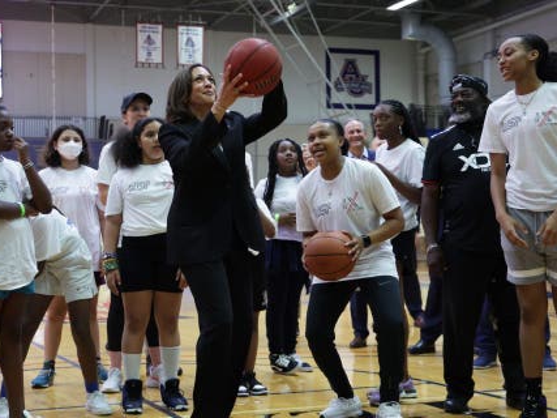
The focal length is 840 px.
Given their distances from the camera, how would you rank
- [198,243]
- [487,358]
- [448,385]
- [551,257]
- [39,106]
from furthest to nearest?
[39,106] > [487,358] > [448,385] > [551,257] > [198,243]

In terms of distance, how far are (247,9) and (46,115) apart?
23.7 ft

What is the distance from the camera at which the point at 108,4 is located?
25.5 m

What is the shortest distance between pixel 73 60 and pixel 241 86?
23849 millimetres

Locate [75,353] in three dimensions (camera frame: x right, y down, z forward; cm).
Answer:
(-188, 133, 762)

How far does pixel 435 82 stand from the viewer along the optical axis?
30.4 m

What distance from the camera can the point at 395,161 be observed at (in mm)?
6113

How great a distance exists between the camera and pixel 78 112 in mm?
26151

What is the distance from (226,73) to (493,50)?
25.8m

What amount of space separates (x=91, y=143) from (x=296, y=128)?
724cm

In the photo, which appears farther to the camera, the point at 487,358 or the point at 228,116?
the point at 487,358

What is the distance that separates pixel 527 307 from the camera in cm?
442

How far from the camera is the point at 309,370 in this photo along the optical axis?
21.6 ft

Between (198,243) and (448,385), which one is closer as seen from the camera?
(198,243)

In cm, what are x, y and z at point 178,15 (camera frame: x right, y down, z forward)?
(-324, -626, 2685)

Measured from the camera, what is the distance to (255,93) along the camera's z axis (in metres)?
3.61

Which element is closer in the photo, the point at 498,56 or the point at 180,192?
the point at 180,192

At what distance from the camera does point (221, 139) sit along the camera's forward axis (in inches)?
142

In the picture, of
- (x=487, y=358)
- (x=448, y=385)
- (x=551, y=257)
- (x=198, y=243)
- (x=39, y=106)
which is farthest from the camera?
(x=39, y=106)

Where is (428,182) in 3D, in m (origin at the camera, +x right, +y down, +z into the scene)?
(0.92, -0.16, 5.17)

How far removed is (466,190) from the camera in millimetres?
4989

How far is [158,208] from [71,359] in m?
2.56

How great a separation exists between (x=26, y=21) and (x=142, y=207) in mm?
22145
